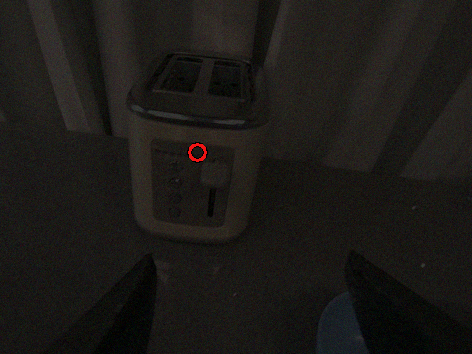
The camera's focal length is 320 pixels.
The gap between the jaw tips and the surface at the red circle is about 24.9 centimeters.
